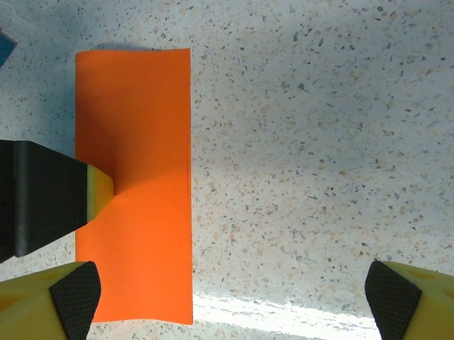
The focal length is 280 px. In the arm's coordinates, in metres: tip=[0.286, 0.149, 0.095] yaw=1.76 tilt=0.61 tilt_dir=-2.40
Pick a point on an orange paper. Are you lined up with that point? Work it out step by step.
Orange paper: pixel (133, 95)
Going straight down, the gripper lands at: (279, 234)
Gap right in the image ≈ -0.111 m
Gap up in the image ≈ 0.102 m
Image right, in the arm's axes = (cos(yaw), sin(yaw)) = (cos(1.76), sin(1.76)) = (-0.188, 0.982)
Image up, in the arm's axes = (-sin(yaw), cos(yaw)) = (-0.982, -0.188)
Move = gap right * image right + gap up * image up = -0.111 * (-0.188, 0.982) + 0.102 * (-0.982, -0.188) = (-0.079, -0.128) m
New position = tip + move = (0.286, 0.149) + (-0.079, -0.128) = (0.207, 0.021) m
Length of the move = sqrt((-0.079)^2 + (-0.128)^2) = 0.150 m
Lined up (within 0.02 m)? 0.150 >= 0.02, so no
